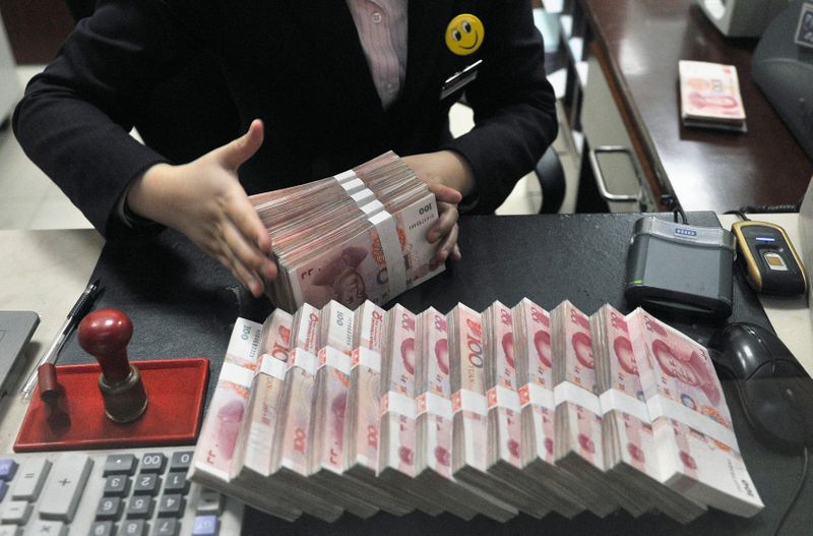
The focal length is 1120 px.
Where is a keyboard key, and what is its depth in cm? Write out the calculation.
Location: (65, 486)
Opposite edges: (51, 519), (79, 453)
Span in the image = √((79 - 51)² + (519 - 453)²) = 72 px
Real span ≈ 5.0 cm
Distance = focal length × real span / span in the image = 1120 × 5.0 / 72 = 77.8 cm
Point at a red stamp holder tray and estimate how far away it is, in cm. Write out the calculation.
Location: (104, 432)
Opposite edges: (20, 428), (205, 392)
Span in the image = √((205 - 20)² + (428 - 392)²) = 188 px
Real span ≈ 14.2 cm
Distance = focal length × real span / span in the image = 1120 × 14.2 / 188 = 84.6 cm
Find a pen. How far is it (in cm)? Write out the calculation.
Location: (63, 334)
Opposite edges: (22, 397), (98, 280)
Span in the image = √((98 - 22)² + (397 - 280)²) = 140 px
Real span ≈ 11.5 cm
Distance = focal length × real span / span in the image = 1120 × 11.5 / 140 = 92.0 cm
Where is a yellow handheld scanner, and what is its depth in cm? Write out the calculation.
Location: (769, 258)
Opposite edges: (739, 222), (798, 294)
Span in the image = √((798 - 739)² + (294 - 222)²) = 93 px
Real span ≈ 8.1 cm
Distance = focal length × real span / span in the image = 1120 × 8.1 / 93 = 97.5 cm
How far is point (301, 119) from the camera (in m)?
1.132
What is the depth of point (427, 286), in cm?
96.7
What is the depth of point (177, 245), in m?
1.007
